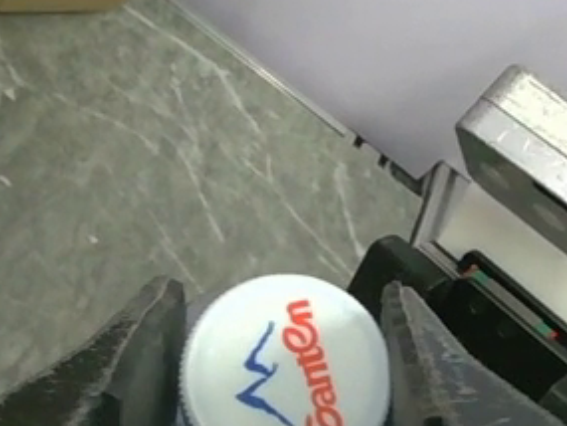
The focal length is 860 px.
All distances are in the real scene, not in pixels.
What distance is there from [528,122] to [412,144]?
2.033 feet

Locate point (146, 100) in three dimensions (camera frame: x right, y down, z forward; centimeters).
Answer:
(-10.5, -8.7, 66.7)

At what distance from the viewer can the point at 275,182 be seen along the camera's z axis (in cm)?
69.2

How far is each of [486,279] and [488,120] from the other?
0.052m

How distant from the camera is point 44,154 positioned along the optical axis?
58.5cm

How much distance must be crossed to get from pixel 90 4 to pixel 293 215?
0.741ft

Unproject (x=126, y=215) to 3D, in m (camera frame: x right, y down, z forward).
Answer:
(-0.106, 0.002, 0.593)

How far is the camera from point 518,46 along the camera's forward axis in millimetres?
728

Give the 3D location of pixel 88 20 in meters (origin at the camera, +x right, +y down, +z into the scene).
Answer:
(-0.153, -0.151, 0.682)

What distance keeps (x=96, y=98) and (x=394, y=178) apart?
0.933 feet

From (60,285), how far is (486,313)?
1.173ft

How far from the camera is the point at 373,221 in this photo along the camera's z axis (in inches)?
28.72

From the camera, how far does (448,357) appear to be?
0.107m

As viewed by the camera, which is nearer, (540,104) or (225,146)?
(540,104)

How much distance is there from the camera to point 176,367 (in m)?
0.125

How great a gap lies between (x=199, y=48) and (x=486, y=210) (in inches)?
20.40

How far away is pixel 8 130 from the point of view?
0.581 m

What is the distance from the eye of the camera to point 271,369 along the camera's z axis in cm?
12.2

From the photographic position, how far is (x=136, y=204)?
0.603 m
